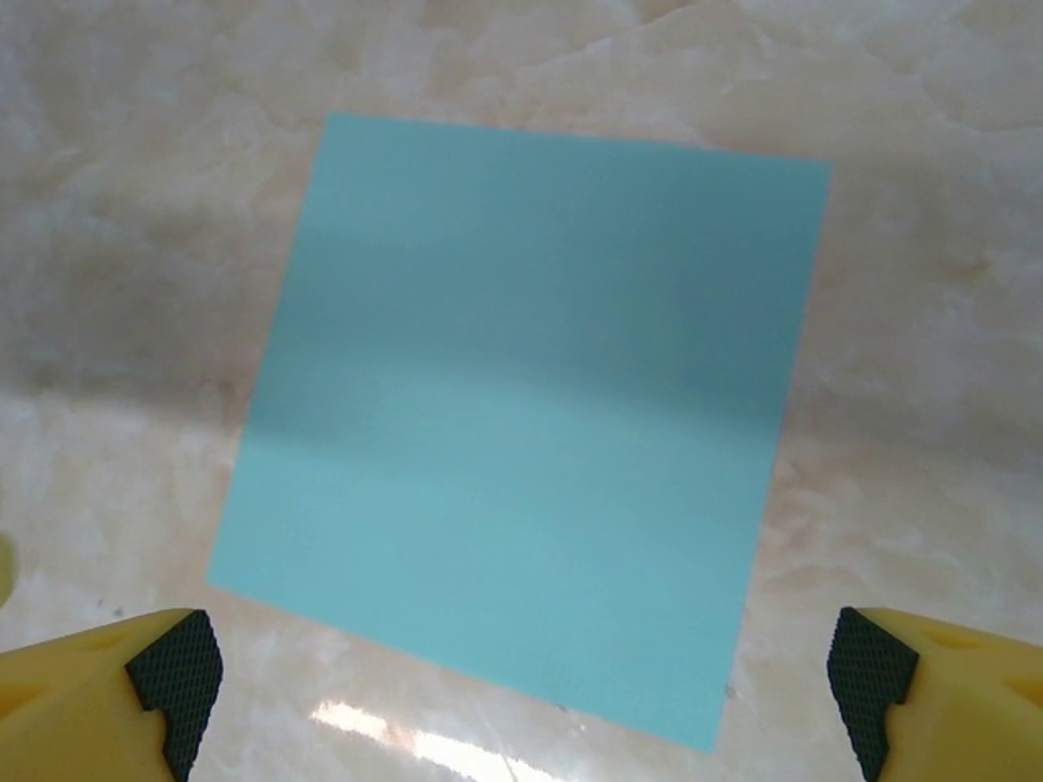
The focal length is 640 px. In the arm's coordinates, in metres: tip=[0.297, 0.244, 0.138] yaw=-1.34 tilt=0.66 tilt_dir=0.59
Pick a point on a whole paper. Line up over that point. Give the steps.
Whole paper: pixel (522, 424)
Spot straight below the gripper: (623, 559)
Offset right in the image ≈ -0.034 m
Offset up in the image ≈ 0.047 m
Image right, in the arm's axes = (cos(yaw), sin(yaw)) = (cos(-1.34), sin(-1.34)) = (0.229, -0.973)
Image up, in the arm's axes = (-sin(yaw), cos(yaw)) = (0.973, 0.229)
Move = offset right · image right + offset up · image up = -0.034 · (0.229, -0.973) + 0.047 · (0.973, 0.229) = (0.038, 0.044) m
Target = tip + move = (0.297, 0.244) + (0.038, 0.044) = (0.335, 0.288) m
Distance to move = √(0.038² + 0.044²) = 0.058 m
Lined up before moving (within 0.02 m)? 0.058 ≥ 0.02, so no
